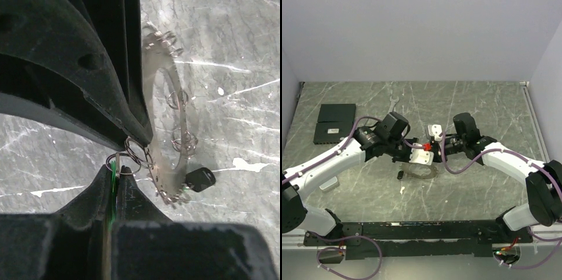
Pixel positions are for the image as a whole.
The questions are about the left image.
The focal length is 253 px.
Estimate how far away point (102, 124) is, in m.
0.13
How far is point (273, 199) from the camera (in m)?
0.26
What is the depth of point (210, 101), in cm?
26.8
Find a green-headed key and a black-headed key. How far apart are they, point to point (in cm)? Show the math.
Green-headed key: pixel (113, 181), depth ≈ 11.5 cm
Black-headed key: pixel (200, 179), depth ≈ 28.3 cm
Difference in the image plane ≈ 9.0 cm
Depth difference = 28.3 − 11.5 = 16.8 cm
Distance = √(difference in the image plane² + depth difference²) = √(9.0² + 16.8²) = 19.1 cm
